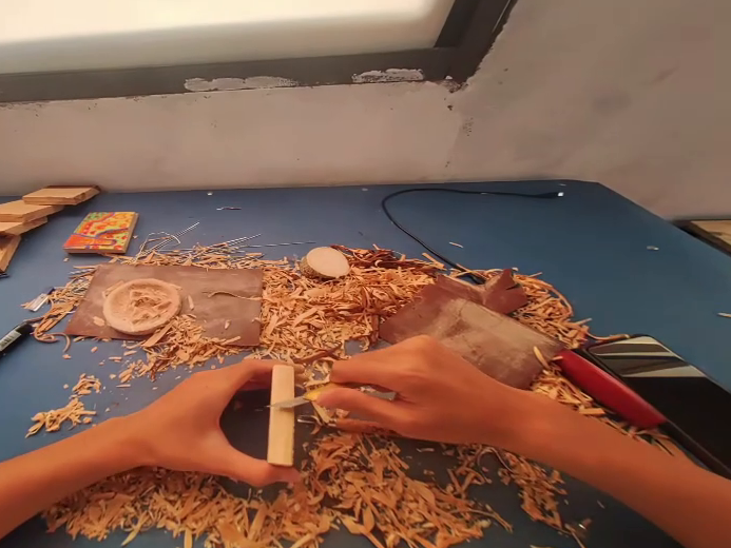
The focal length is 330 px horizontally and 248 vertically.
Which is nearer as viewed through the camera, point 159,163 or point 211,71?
point 211,71

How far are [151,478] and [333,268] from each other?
0.34 m

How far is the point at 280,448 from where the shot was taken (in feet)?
0.73

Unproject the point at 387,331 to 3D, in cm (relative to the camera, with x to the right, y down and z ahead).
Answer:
(1.9, 8.3, 40.6)

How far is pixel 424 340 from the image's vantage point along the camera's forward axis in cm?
30.3

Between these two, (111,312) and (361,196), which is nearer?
(111,312)

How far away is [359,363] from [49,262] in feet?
1.47

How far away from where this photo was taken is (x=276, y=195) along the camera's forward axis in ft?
1.91

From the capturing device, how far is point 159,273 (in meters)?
0.37

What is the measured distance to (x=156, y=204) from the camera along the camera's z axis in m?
0.49

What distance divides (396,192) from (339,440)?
1.691 feet

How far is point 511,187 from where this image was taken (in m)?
0.73

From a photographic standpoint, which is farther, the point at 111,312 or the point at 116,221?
the point at 116,221

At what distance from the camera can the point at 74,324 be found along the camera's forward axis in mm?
294

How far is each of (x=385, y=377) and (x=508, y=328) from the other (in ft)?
0.70

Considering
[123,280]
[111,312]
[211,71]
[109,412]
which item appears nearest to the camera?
[109,412]

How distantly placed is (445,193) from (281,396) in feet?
1.83

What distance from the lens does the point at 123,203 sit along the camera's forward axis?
0.48m

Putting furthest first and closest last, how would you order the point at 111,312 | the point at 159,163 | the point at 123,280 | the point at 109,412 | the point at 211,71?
the point at 159,163, the point at 211,71, the point at 123,280, the point at 111,312, the point at 109,412

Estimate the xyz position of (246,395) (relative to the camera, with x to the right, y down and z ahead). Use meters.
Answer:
(-0.108, 0.158, 0.312)

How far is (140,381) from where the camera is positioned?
0.929 feet

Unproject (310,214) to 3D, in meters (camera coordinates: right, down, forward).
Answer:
(-0.083, -0.128, 0.546)

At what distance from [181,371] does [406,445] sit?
0.706 feet
